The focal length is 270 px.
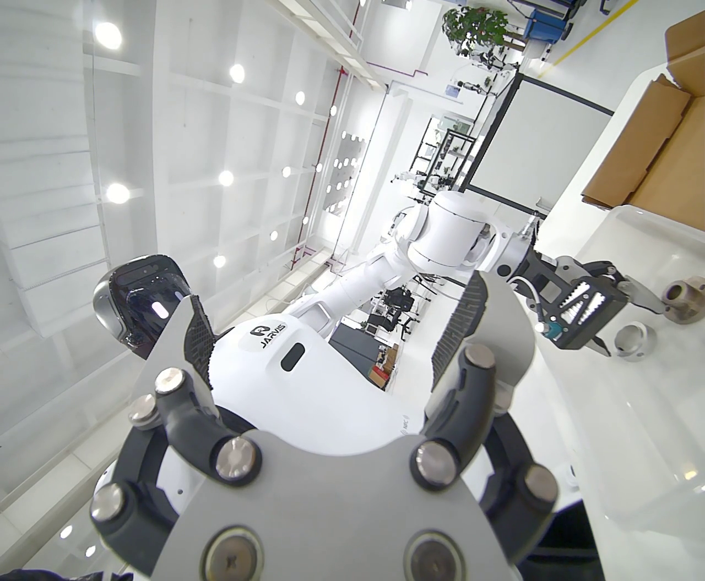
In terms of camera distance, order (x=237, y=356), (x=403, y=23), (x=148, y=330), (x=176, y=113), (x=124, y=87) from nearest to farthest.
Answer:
1. (x=237, y=356)
2. (x=148, y=330)
3. (x=124, y=87)
4. (x=176, y=113)
5. (x=403, y=23)

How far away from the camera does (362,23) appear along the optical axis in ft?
17.879

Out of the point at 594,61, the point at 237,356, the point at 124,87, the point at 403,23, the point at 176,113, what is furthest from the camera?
the point at 403,23

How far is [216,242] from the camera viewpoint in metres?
5.263

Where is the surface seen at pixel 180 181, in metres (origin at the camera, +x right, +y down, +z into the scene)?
(-2.452, -1.560, 4.106)

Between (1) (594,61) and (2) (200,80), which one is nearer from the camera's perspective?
(1) (594,61)

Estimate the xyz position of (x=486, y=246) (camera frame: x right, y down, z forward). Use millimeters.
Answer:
(192, -45, 337)

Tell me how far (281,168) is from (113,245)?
349.8 centimetres

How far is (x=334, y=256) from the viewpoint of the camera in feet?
24.416

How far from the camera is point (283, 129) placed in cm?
539.9

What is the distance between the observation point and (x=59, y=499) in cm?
386.2

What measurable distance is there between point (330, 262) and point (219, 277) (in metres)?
2.910

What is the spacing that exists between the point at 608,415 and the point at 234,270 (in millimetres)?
6395

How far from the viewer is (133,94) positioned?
316.7cm

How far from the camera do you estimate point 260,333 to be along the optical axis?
18.90 inches

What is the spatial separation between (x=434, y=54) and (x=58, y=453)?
10.389 m

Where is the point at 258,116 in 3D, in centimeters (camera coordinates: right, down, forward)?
(-146.0, -301.1, 479.2)

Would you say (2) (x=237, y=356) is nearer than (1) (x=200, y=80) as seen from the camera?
Yes

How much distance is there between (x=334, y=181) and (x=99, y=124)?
4834 mm

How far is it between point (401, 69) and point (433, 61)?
0.710 metres

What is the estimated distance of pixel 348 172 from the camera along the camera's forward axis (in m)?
6.775

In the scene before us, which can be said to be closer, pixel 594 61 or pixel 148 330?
pixel 148 330

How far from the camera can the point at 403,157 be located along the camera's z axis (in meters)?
6.228
